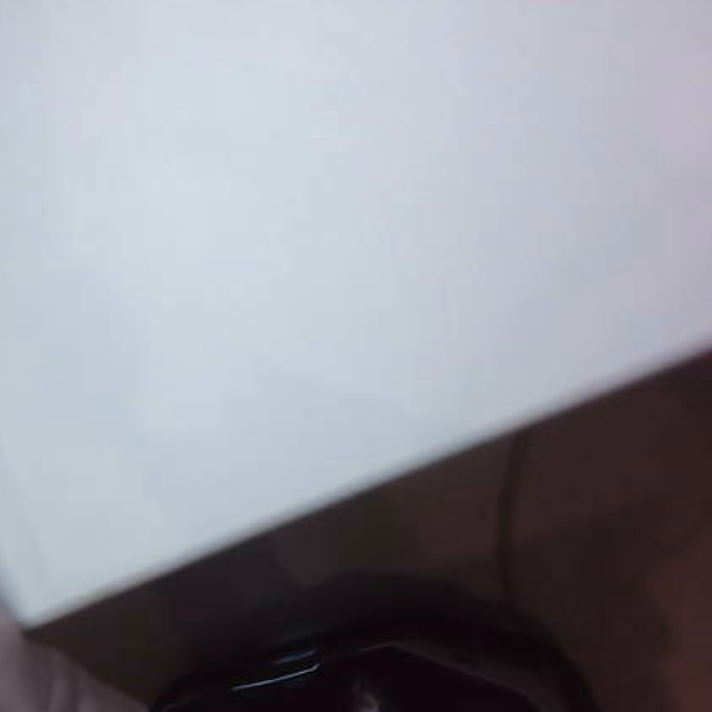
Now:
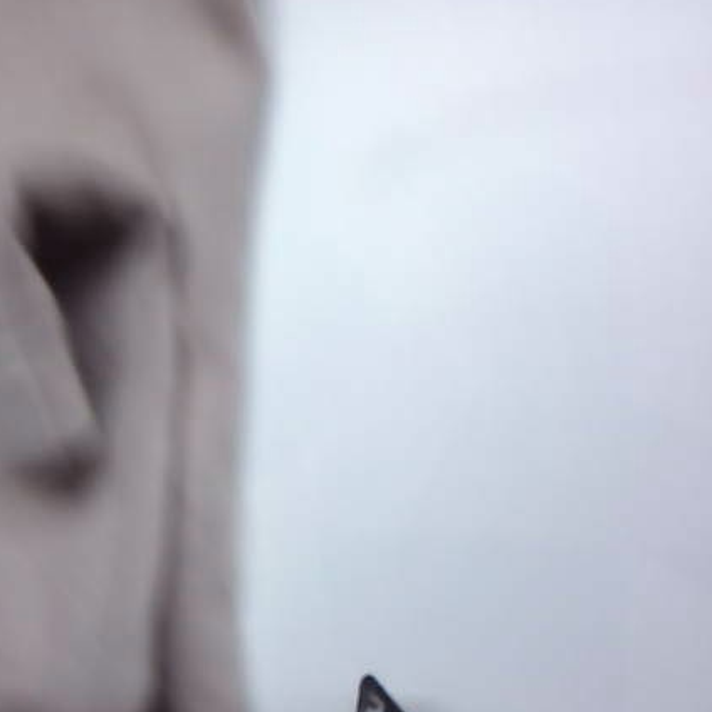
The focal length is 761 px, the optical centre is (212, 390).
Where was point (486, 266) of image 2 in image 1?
out of view
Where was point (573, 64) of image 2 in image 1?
out of view
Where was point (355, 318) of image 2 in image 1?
out of view
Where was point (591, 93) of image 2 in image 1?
out of view
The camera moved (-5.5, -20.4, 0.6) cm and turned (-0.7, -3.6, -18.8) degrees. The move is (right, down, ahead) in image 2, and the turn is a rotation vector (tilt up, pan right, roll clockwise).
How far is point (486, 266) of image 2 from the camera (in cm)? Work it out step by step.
Match in image 1: out of view, so can't triangulate
Estimated depth ~ 10.9 cm
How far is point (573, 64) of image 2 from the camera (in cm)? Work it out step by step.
Match in image 1: out of view, so can't triangulate
Estimated depth ~ 10.6 cm
